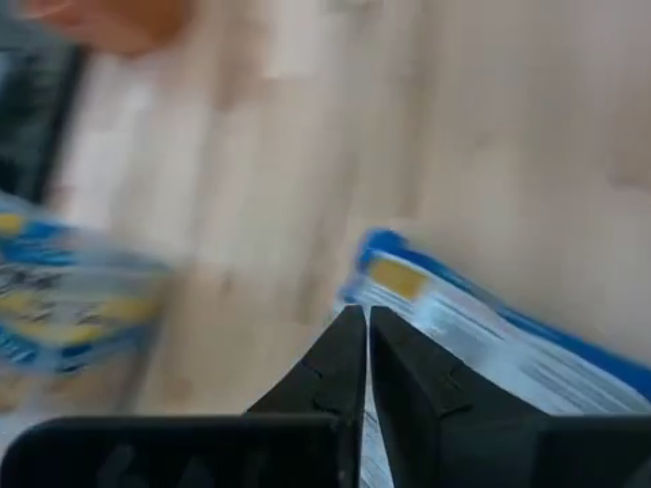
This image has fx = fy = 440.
How do the spot at (156,307) and the spot at (56,118) compare, which is closer to the camera? the spot at (156,307)
Which is further into the scene, the spot at (547,301) or the spot at (358,114)? the spot at (358,114)
Could you figure out which of the spot at (301,227) and the spot at (559,220) is farther away? the spot at (301,227)
How far does the camera sit from the spot at (398,255)? 0.208 meters
